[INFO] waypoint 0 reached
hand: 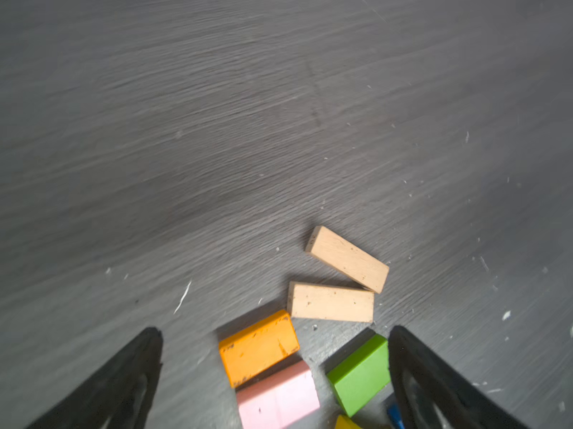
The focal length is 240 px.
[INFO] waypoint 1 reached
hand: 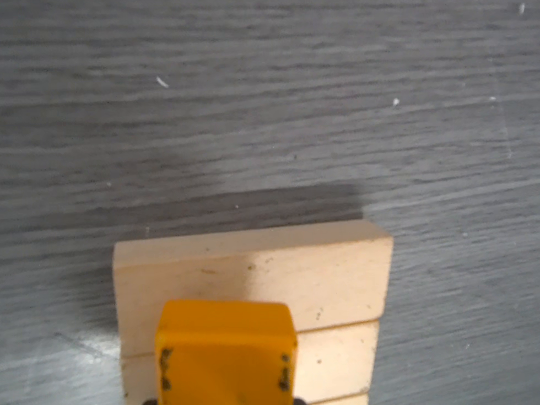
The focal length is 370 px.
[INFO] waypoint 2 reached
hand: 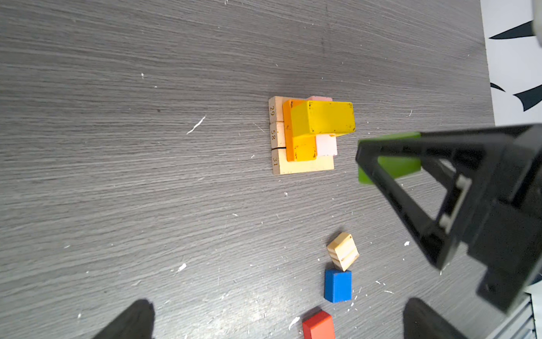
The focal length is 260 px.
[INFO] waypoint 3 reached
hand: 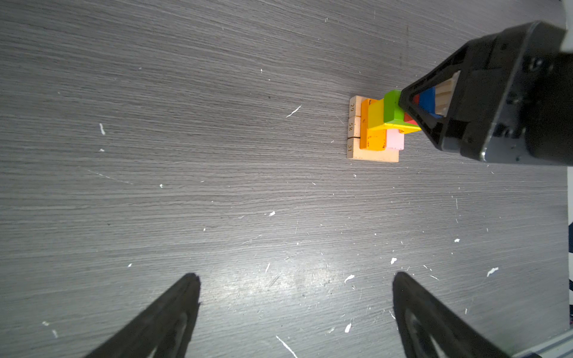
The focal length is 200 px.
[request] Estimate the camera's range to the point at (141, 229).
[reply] about 191mm
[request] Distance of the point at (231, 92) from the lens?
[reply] about 220mm
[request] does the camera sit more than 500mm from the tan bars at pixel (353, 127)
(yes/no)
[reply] no
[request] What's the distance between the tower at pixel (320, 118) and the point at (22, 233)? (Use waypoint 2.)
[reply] about 235mm
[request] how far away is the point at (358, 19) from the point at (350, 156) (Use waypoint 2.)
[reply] about 185mm
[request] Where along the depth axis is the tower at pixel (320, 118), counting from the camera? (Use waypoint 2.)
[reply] about 237mm
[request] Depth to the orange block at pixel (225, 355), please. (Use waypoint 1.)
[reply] about 72mm
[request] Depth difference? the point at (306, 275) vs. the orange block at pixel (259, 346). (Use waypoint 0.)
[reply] about 31mm
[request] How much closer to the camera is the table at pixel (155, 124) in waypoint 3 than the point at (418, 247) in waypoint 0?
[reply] 60mm
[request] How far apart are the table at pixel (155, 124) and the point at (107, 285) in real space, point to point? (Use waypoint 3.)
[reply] about 145mm
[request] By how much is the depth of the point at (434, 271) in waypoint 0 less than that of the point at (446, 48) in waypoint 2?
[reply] 230mm
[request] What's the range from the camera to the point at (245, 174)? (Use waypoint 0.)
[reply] about 207mm
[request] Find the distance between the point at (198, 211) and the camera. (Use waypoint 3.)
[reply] about 207mm
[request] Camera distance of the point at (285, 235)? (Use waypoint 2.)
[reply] about 277mm
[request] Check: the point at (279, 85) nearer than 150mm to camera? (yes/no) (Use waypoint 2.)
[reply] no
